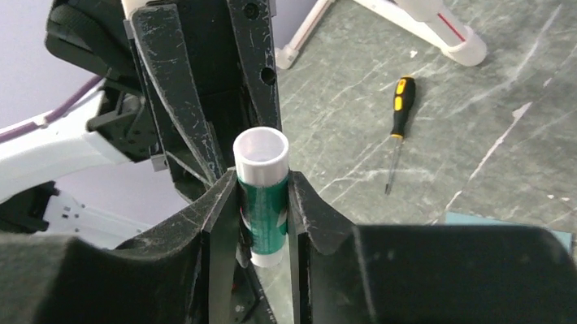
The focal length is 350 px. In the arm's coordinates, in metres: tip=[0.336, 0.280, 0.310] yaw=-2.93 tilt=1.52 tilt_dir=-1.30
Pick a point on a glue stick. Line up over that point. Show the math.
Glue stick: at (262, 146)
Where the gripper would land: (534, 284)
Error right in the picture ≈ 0.021 m, after correcting for the viewing angle (in raw pixels, the point is left of the landing spot)
Error up in the picture ≈ -0.002 m
Picture right, in the arm's axes = (cos(yaw), sin(yaw)) = (cos(-2.93), sin(-2.93)) = (-0.978, -0.210)
Picture up, in the arm's axes = (-sin(yaw), cos(yaw)) = (0.210, -0.978)
Move = error right × picture right + error up × picture up = 0.021 × (-0.978, -0.210) + (-0.002) × (0.210, -0.978) = (-0.021, -0.002) m
Goal = tip + move = (0.336, 0.280) + (-0.021, -0.002) = (0.315, 0.278) m
Length of the move = √((-0.021)² + (-0.002)²) = 0.021 m
Lined up before moving (within 0.02 m)? 0.021 ≥ 0.02, so no
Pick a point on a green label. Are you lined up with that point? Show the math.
Green label: at (264, 209)
Where the gripper would land: (534, 284)
Error right in the picture ≈ 0.003 m
Error up in the picture ≈ -0.017 m, after correcting for the viewing angle (in raw pixels, the point is above the landing spot)
Picture right, in the arm's axes = (cos(yaw), sin(yaw)) = (cos(-2.93), sin(-2.93)) = (-0.978, -0.210)
Picture up, in the arm's axes = (-sin(yaw), cos(yaw)) = (0.210, -0.978)
Move = error right × picture right + error up × picture up = 0.003 × (-0.978, -0.210) + (-0.017) × (0.210, -0.978) = (-0.007, 0.016) m
Goal = tip + move = (0.336, 0.280) + (-0.007, 0.016) = (0.329, 0.296) m
Length of the move = √((-0.007)² + 0.016²) = 0.017 m
Lined up (within 0.02 m)? 0.017 < 0.02, so yes
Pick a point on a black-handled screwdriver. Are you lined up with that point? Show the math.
Black-handled screwdriver: at (405, 89)
Where the gripper would land: (534, 284)
Error right in the picture ≈ -0.049 m
Error up in the picture ≈ 0.246 m
Picture right, in the arm's axes = (cos(yaw), sin(yaw)) = (cos(-2.93), sin(-2.93)) = (-0.978, -0.210)
Picture up, in the arm's axes = (-sin(yaw), cos(yaw)) = (0.210, -0.978)
Move = error right × picture right + error up × picture up = -0.049 × (-0.978, -0.210) + 0.246 × (0.210, -0.978) = (0.100, -0.230) m
Goal = tip + move = (0.336, 0.280) + (0.100, -0.230) = (0.436, 0.050) m
Length of the move = √(0.100² + (-0.230)²) = 0.251 m
Lined up (within 0.02 m)? 0.251 ≥ 0.02, so no
